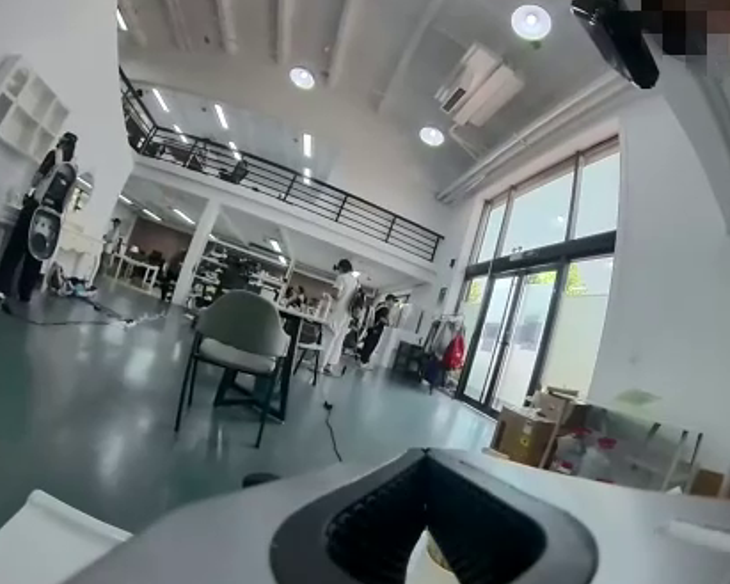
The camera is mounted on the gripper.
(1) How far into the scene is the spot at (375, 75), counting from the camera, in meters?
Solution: It's 5.300 m away.
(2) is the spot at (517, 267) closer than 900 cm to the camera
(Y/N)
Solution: Y
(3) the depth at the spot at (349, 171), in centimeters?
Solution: 650.5 cm, roughly.
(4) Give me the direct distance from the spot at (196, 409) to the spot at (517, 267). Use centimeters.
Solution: About 461.3 cm apart.
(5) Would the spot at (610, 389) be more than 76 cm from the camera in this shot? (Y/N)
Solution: Y
